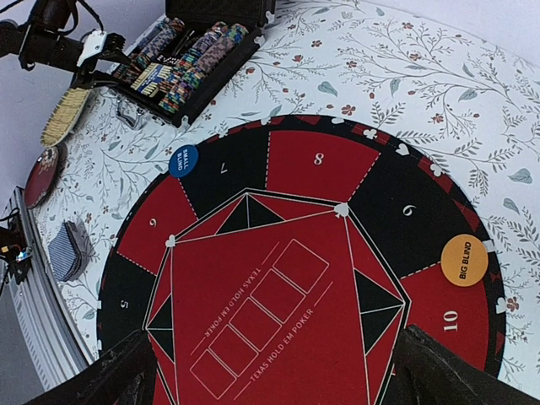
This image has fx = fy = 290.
Q: Teleop check — nudging the hand 20 centimeters forward, would it still be short of the blue button at (182, 162)?
A: Yep.
Q: Give the horizontal offset in the image from the fingertips to the blue button at (182, 162). (Unit: centimetres)
A: Left 11.8 centimeters.
